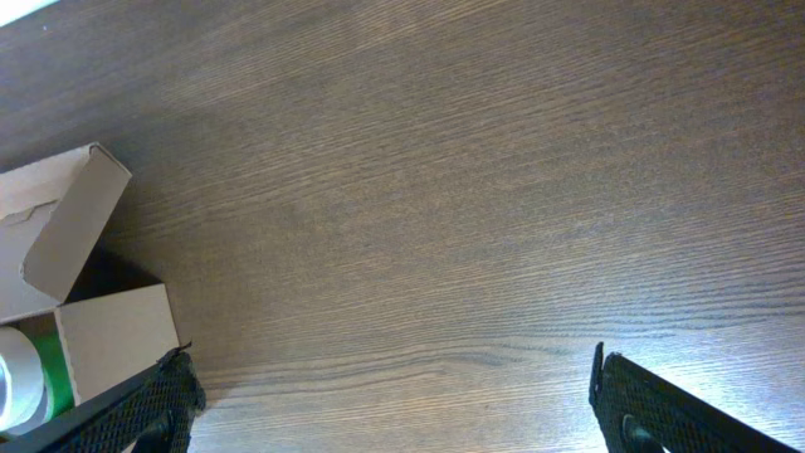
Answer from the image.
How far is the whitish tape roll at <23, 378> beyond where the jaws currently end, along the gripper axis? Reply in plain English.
Roughly 7.2 inches.

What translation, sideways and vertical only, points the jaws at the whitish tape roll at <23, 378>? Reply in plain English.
Move 12.5 inches left and 7.4 inches down.

